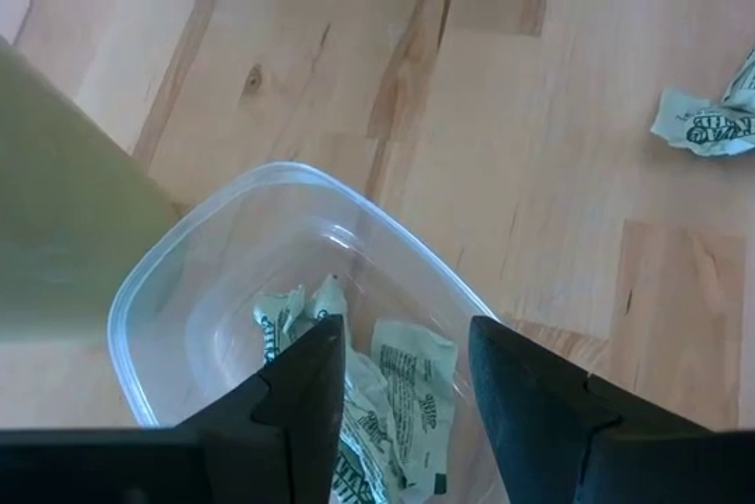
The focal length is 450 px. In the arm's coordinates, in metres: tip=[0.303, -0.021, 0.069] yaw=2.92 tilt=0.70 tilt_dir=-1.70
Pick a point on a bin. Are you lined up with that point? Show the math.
Bin: at (196, 303)
Where the gripper would land if lowered vertically: (409, 365)
Error right in the image ≈ -0.088 m
Error up in the image ≈ 0.027 m
Image right, in the arm's axes = (cos(yaw), sin(yaw)) = (cos(2.92), sin(2.92)) = (-0.976, 0.220)
Image up, in the arm's axes = (-sin(yaw), cos(yaw)) = (-0.220, -0.976)
Move = error right * image right + error up * image up = -0.088 * (-0.976, 0.220) + 0.027 * (-0.220, -0.976) = (0.080, -0.046) m
Target = tip + move = (0.303, -0.021) + (0.080, -0.046) = (0.383, -0.067) m
Length of the move = sqrt(0.080^2 + (-0.046)^2) = 0.092 m
Lined up (within 0.02 m)? 0.092 >= 0.02, so no
